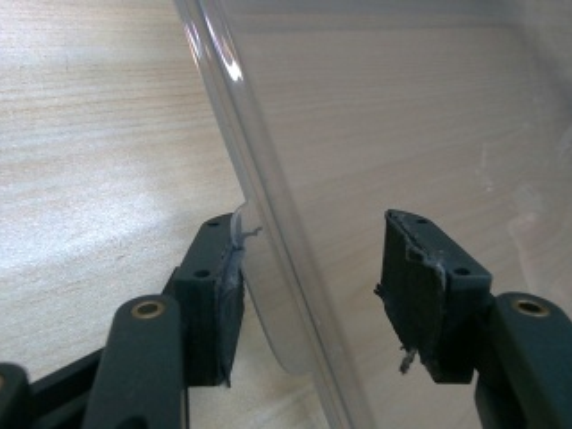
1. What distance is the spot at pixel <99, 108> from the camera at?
111 mm
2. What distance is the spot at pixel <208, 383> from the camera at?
71 mm
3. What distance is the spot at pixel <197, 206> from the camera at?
114 mm
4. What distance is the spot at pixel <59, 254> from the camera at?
92 mm
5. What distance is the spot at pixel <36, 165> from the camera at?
97 mm
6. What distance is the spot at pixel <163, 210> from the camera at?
109 mm
